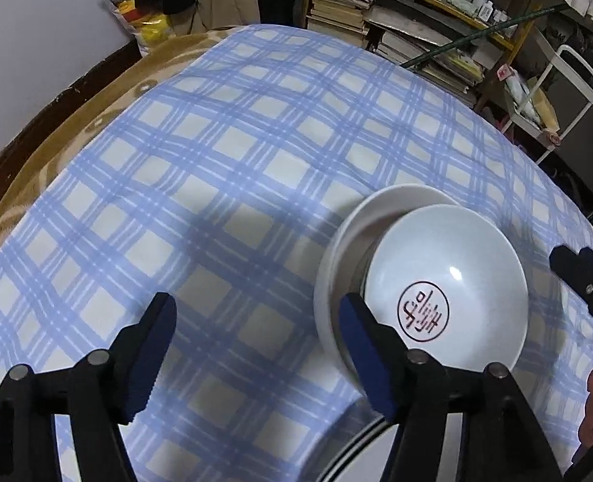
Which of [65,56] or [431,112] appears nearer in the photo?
[431,112]

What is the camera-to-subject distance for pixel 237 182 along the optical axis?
0.742 feet

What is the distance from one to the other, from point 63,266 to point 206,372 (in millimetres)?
141

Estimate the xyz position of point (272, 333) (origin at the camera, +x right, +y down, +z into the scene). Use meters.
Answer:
(-0.015, 0.060, 0.186)

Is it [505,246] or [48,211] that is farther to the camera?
[48,211]

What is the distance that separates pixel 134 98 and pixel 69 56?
0.760 meters

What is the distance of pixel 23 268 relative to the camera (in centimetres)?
17.3

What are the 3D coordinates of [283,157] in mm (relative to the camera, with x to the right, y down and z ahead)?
(-10, -69, 240)

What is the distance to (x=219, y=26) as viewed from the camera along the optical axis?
783 millimetres

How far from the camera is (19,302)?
0.160 m

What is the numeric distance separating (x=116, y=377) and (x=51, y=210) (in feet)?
0.755

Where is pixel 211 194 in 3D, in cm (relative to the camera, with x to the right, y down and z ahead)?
(-6.5, -3.5, 22.0)

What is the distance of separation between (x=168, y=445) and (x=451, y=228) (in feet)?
0.725

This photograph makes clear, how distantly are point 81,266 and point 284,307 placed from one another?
0.156 meters

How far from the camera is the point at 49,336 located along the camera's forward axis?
0.505 ft

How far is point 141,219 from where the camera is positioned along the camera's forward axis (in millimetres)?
207

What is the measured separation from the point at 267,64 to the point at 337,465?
382 mm

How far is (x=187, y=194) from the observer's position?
0.717 ft

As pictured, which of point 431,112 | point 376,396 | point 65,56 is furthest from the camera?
point 65,56

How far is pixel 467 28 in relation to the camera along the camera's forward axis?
620 millimetres

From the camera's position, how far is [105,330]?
0.167 m

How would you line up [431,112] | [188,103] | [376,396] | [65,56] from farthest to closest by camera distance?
[65,56] > [431,112] > [188,103] > [376,396]

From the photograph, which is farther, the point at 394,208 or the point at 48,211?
the point at 48,211
